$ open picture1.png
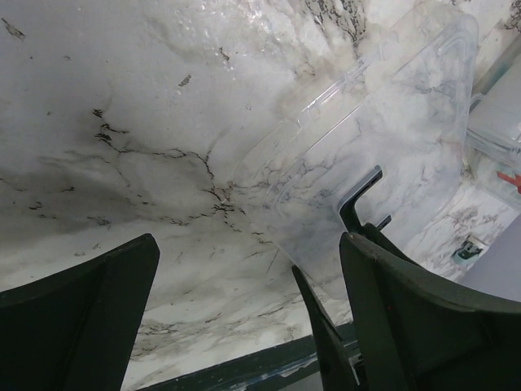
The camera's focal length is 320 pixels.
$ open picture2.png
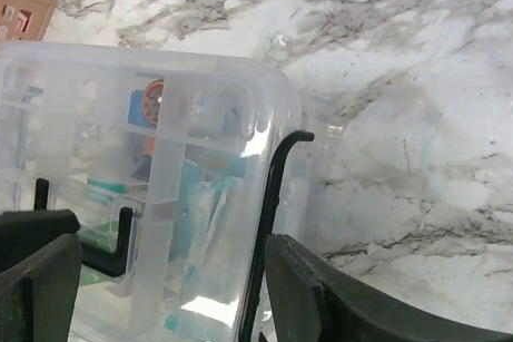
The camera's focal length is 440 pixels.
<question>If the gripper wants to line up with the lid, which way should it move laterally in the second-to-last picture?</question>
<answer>right</answer>
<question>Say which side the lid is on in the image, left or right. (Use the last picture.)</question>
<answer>left</answer>
